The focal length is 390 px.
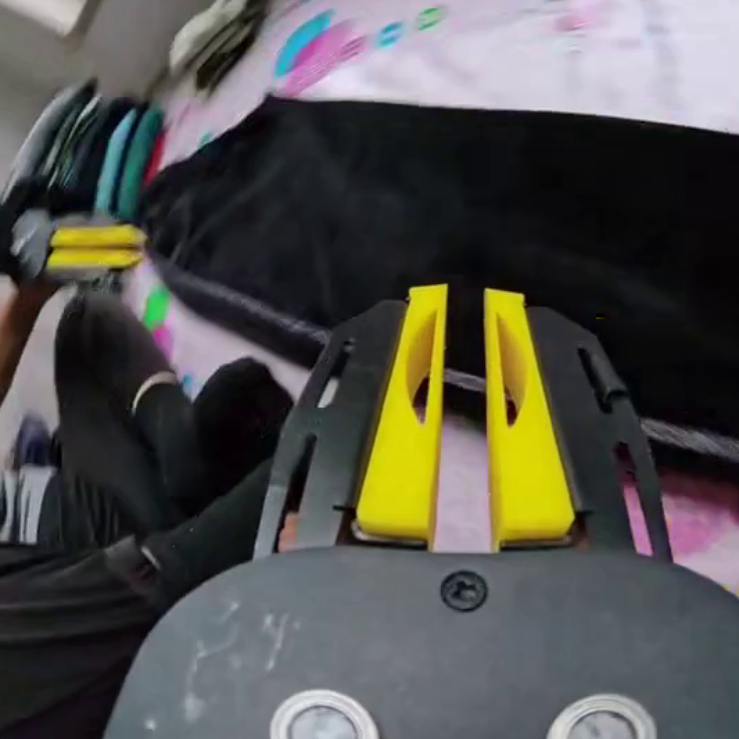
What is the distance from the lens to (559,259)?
0.260m

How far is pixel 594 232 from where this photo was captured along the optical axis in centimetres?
24.2

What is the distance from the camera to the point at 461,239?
1.017 feet

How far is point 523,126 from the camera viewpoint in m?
0.268

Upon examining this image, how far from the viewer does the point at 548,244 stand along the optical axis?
266 mm

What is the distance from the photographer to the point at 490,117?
288 millimetres

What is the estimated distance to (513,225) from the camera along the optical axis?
0.928 ft
